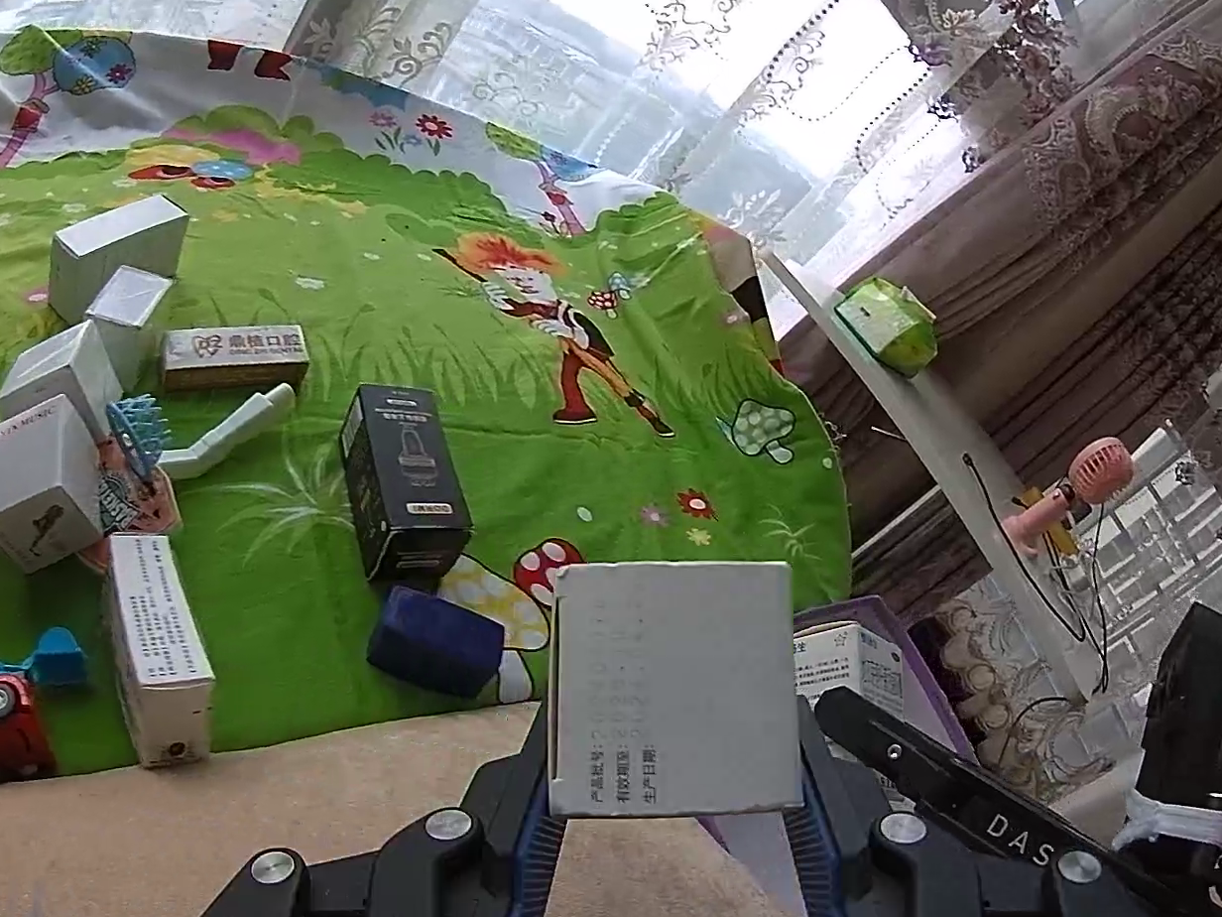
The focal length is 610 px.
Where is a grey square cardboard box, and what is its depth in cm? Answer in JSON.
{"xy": [675, 688], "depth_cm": 9.3}
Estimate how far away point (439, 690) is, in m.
0.228
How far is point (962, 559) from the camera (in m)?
1.515
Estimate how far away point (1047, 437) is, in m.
1.327
